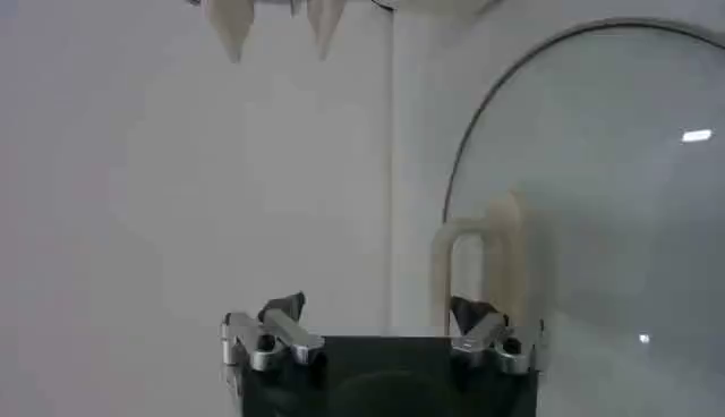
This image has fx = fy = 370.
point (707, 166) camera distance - 0.14 m
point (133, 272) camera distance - 0.53 m
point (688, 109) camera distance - 0.14 m
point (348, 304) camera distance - 0.58 m
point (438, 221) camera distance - 0.39 m
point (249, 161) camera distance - 0.54 m
